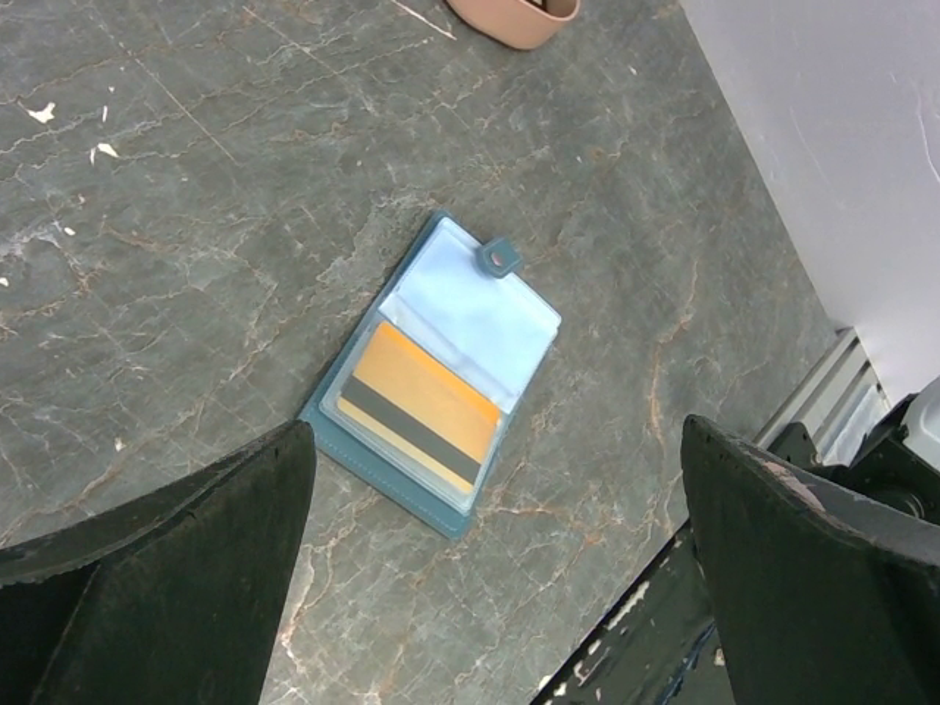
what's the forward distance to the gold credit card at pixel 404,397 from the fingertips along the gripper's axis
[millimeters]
Approx. 107mm.
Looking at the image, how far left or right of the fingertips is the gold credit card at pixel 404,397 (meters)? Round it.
0.05m left to line up with the gold credit card at pixel 404,397.
